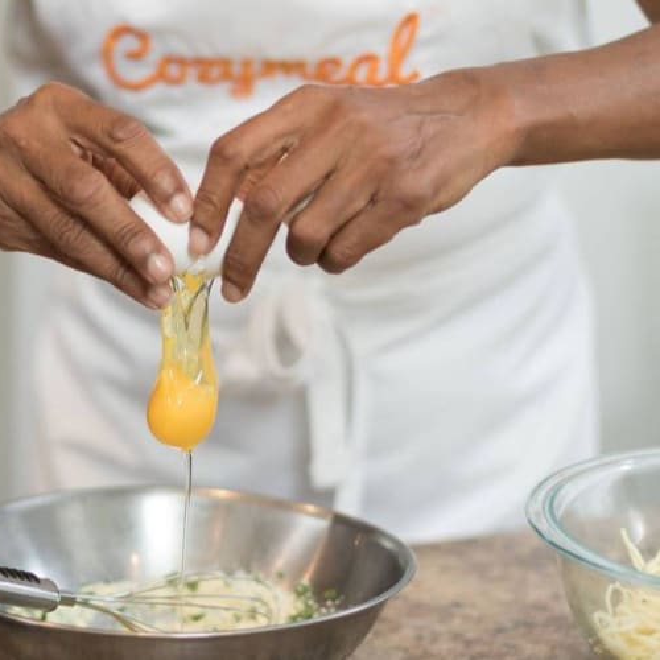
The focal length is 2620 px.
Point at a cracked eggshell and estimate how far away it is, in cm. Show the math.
Pixel: (181, 235)
Edges: (131, 207), (225, 252)
Size in the image = √((225 − 131)² + (252 − 207)²) = 104 px
Actual size ≈ 5.3 cm
Distance from the camera = focal length × actual size ÷ size in the image = 2620 × 5.3 ÷ 104 = 133.5 cm
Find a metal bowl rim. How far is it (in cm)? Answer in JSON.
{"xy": [214, 494], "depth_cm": 142.8}
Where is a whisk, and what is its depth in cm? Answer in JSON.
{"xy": [53, 595], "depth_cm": 128.3}
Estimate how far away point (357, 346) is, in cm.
169.3
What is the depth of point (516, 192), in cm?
170.0
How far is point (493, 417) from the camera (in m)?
1.750
